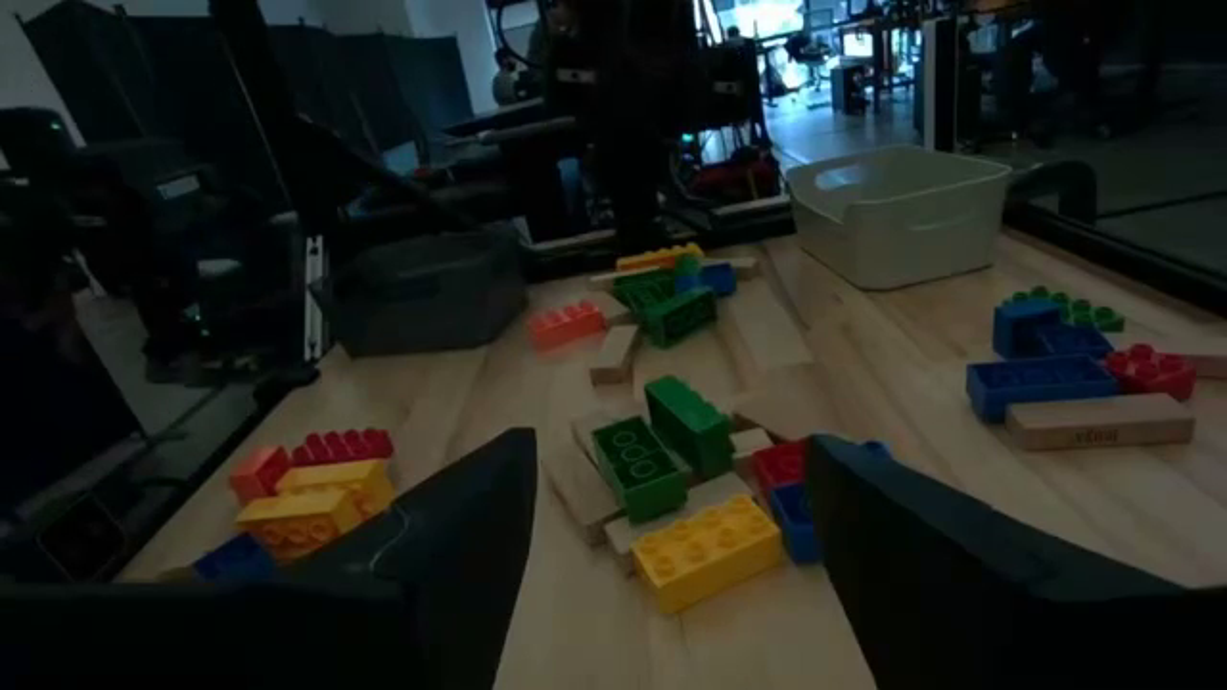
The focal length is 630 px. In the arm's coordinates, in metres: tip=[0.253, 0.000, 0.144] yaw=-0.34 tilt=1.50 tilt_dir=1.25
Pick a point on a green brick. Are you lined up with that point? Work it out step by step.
Green brick: at (641, 472)
Spot straight below the gripper: below the image
Gap right in the image ≈ -0.026 m
Gap up in the image ≈ 0.169 m
Image right, in the arm's axes = (cos(yaw), sin(yaw)) = (cos(-0.34), sin(-0.34)) = (0.943, -0.333)
Image up, in the arm's axes = (-sin(yaw), cos(yaw)) = (0.333, 0.943)
Move = gap right · image right + gap up · image up = -0.026 · (0.943, -0.333) + 0.169 · (0.333, 0.943) = (0.032, 0.168) m
Goal = tip + move = (0.253, 0.000) + (0.032, 0.168) = (0.285, 0.168) m
Length of the move = √(0.032² + 0.168²) = 0.171 m
Lined up (within 0.02 m)? 0.171 ≥ 0.02, so no
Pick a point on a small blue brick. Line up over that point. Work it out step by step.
Small blue brick: at (790, 499)
Spot straight below the gripper: below the image
Gap right in the image ≈ 0.043 m
Gap up in the image ≈ 0.149 m
Image right, in the arm's axes = (cos(yaw), sin(yaw)) = (cos(-0.34), sin(-0.34)) = (0.943, -0.333)
Image up, in the arm's axes = (-sin(yaw), cos(yaw)) = (0.333, 0.943)
Move = gap right · image right + gap up · image up = 0.043 · (0.943, -0.333) + 0.149 · (0.333, 0.943) = (0.090, 0.126) m
Goal = tip + move = (0.253, 0.000) + (0.090, 0.126) = (0.343, 0.126) m
Length of the move = √(0.090² + 0.126²) = 0.155 m
Already lined up (within 0.02 m)? 0.155 ≥ 0.02, so no
